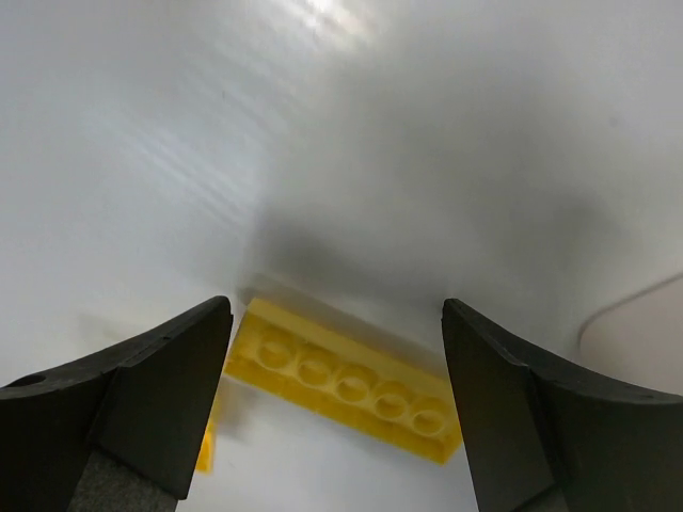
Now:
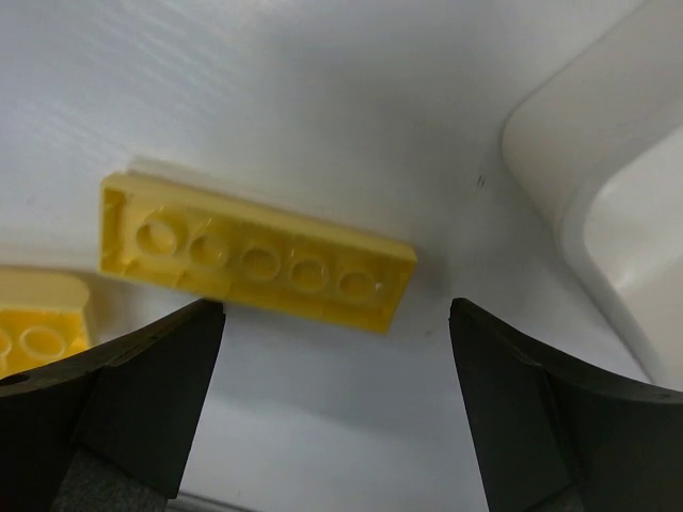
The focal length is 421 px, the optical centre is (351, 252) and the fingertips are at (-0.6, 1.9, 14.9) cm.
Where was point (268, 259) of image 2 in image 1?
[359, 388]
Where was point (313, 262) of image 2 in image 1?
[396, 398]
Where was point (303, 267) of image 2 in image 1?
[386, 398]
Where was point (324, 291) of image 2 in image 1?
[401, 421]
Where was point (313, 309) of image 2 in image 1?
[389, 434]
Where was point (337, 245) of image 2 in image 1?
[415, 384]
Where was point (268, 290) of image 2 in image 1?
[355, 411]
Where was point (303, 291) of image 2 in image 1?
[383, 417]
